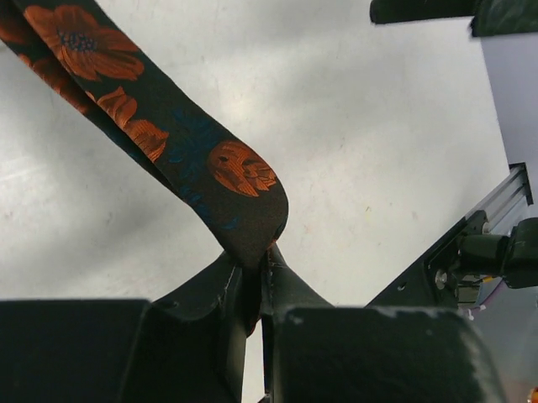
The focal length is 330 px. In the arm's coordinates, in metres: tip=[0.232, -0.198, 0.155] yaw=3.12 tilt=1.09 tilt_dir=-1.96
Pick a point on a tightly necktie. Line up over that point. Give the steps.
Tightly necktie: pixel (71, 45)
Spot straight below the gripper: (162, 238)
Offset right in the picture: about -0.077 m
Offset up in the picture: about 0.071 m
Picture right, in the arm's axes = (cos(yaw), sin(yaw)) = (cos(3.12), sin(3.12)) = (-1.000, 0.022)
Picture up, in the arm's axes = (-sin(yaw), cos(yaw)) = (-0.022, -1.000)
Move = offset right * picture right + offset up * picture up = -0.077 * (-1.000, 0.022) + 0.071 * (-0.022, -1.000) = (0.075, -0.073) m
Goal = tip + move = (0.232, -0.198) + (0.075, -0.073) = (0.307, -0.271) m
Distance to move = sqrt(0.075^2 + (-0.073)^2) = 0.105 m
Lined up to begin with (within 0.02 m)? 0.105 >= 0.02, so no
